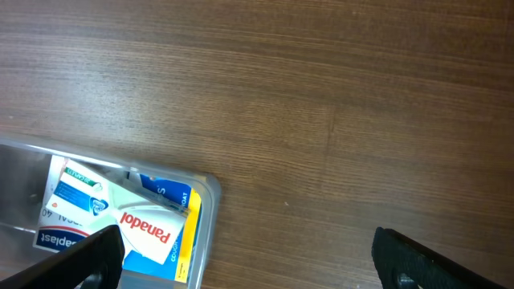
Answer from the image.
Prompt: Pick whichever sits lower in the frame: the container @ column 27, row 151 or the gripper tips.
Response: The gripper tips

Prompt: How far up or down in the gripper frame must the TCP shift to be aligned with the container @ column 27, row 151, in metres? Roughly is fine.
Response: down 0.07

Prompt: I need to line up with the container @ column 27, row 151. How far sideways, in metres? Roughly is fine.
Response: left 0.27

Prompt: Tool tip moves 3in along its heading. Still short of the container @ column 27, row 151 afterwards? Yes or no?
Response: Yes

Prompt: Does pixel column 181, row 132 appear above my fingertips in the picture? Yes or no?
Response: Yes

